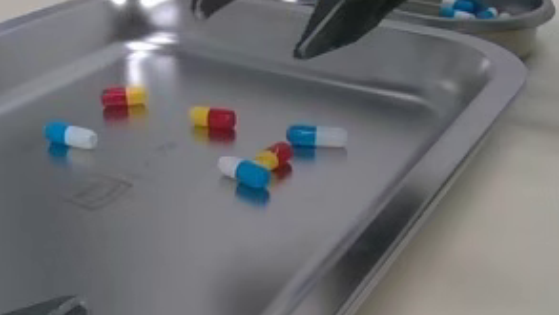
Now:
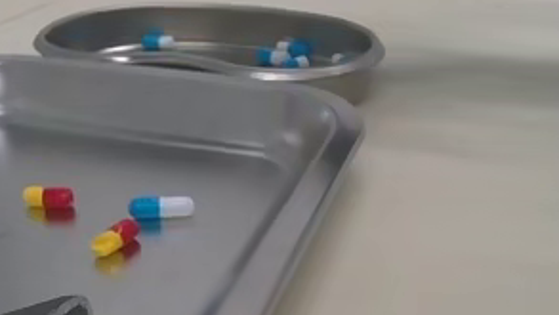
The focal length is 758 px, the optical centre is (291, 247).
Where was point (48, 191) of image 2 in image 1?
[213, 112]
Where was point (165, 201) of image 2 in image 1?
[321, 130]
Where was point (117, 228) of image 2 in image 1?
[274, 149]
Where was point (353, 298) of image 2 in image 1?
[496, 238]
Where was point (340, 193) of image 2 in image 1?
[493, 142]
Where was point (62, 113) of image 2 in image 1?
[229, 46]
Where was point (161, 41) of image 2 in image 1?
out of view
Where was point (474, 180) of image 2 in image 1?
out of view
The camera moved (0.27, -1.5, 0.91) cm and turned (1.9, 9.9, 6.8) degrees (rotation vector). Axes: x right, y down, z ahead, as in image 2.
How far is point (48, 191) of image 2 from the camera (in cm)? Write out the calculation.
In image 1: (213, 112)
Lens distortion: small
With the camera's turn undone = (213, 112) rotated by (-1.9, -9.9, -6.8) degrees = (63, 152)
Shift in y = 152 - 191 = -39 px
Pixels from centre = 152 - 247 = -95 px
Depth = (focal length × move down - pixels from centre × move ahead) / shift = (758 × (-1.5) - (-95) × 0.91) / (-39) = (-1137 - (-86.45)) / (-39) = -1050.55 / (-39) = 26.9 cm
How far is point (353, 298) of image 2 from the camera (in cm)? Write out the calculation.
In image 1: (496, 238)
Lens distortion: small
With the camera's turn undone = (496, 238) rotated by (-1.9, -9.9, -6.8) degrees = (360, 247)
Shift in y = 247 - 298 = -51 px
Pixels from centre = 247 - 247 = 0 px
Depth = (focal length × move down - pixels from centre × move ahead) / shift = (758 × (-1.5) - 0 × 0.91) / (-51) = (-1137 - 0) / (-51) = -1137 / (-51) = 22.3 cm
